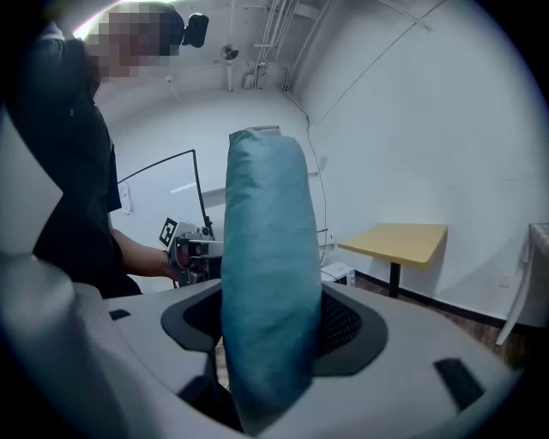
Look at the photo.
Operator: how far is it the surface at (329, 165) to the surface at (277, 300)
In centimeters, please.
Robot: roughly 180.2 cm
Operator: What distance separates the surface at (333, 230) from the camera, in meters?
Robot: I'd say 1.789 m.
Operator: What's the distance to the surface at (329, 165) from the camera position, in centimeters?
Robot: Estimated at 155.0 cm.
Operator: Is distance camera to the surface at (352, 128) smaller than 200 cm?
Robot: Yes.
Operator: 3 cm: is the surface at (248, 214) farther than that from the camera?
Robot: Yes.
